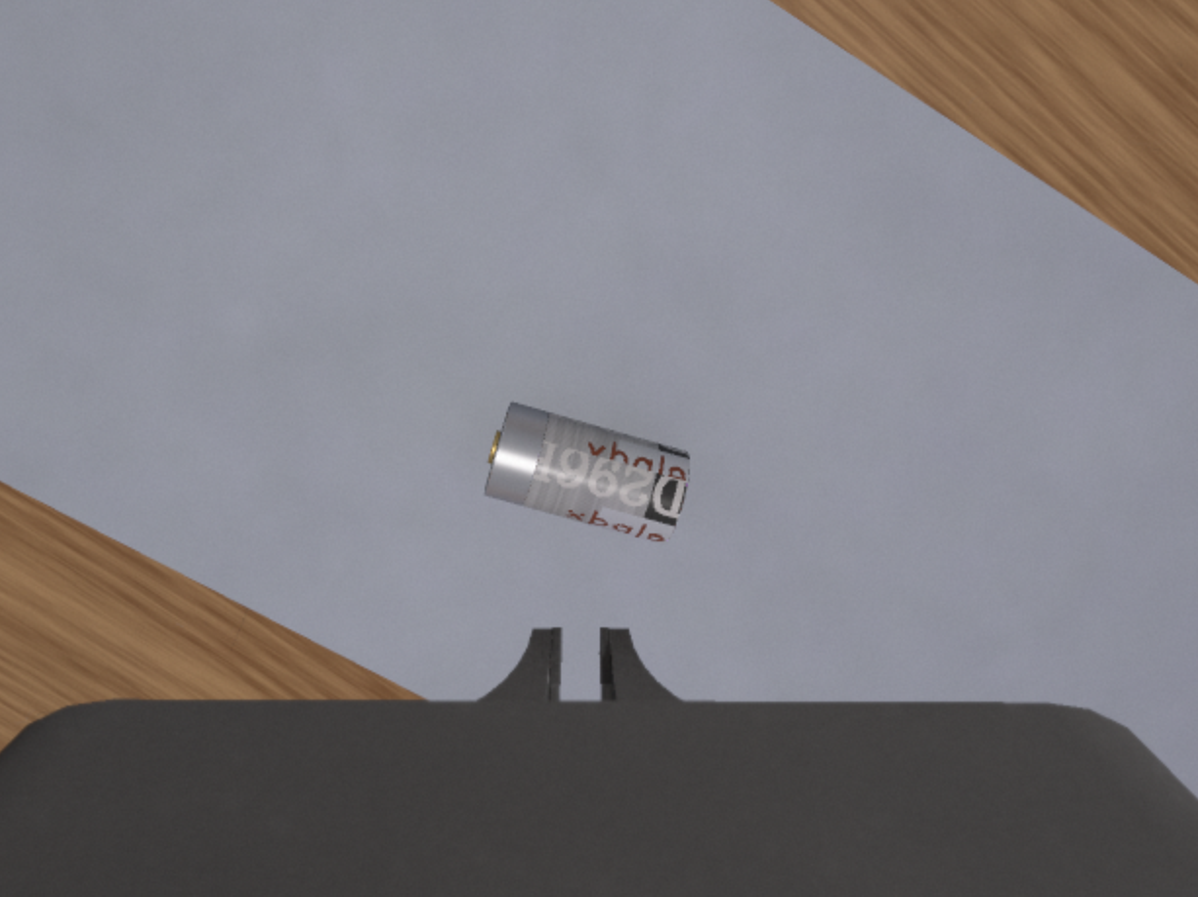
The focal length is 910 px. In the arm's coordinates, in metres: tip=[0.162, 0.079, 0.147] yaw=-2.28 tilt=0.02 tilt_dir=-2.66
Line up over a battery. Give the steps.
Battery: pixel (587, 473)
Where the gripper would land: (576, 465)
Offset right in the picture ~ 0.003 m
Offset up in the picture ~ -0.002 m
Picture right, in the arm's axes = (cos(yaw), sin(yaw)) = (cos(-2.28), sin(-2.28)) = (-0.651, -0.759)
Picture up, in the arm's axes = (-sin(yaw), cos(yaw)) = (0.759, -0.651)
Move = offset right * picture right + offset up * picture up = 0.003 * (-0.651, -0.759) + (-0.002) * (0.759, -0.651) = (-0.003, -0.001) m
Target = tip + move = (0.162, 0.079) + (-0.003, -0.001) = (0.159, 0.078) m
Distance to move = sqrt((-0.003)**2 + (-0.001)**2) = 0.003 m
Lined up already (within 0.02 m)? 0.003 < 0.02, so yes
